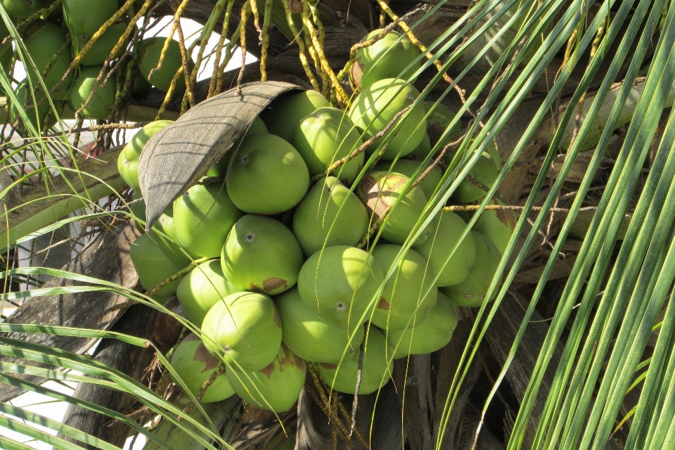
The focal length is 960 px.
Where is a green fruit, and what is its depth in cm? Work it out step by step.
Position in the image: (313, 332)
Opposite edges: (276, 306), (349, 354)
Size in pixels = sqrt((349 - 276)^2 + (354 - 306)^2) = 87 px
True size: about 18.9 cm
Depth = focal length * true size / size in pixels = 960 * 18.9 / 87 = 208.6 cm
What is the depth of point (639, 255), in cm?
130.5
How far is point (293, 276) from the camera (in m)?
2.073
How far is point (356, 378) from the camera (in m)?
2.159
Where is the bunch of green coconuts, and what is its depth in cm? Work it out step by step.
Position in the image: (312, 246)
Opposite edges: (171, 358), (492, 148)
Size in pixels = sqrt((492 - 171)^2 + (358 - 148)^2) = 384 px
True size: about 83.3 cm
Depth = focal length * true size / size in pixels = 960 * 83.3 / 384 = 208.2 cm
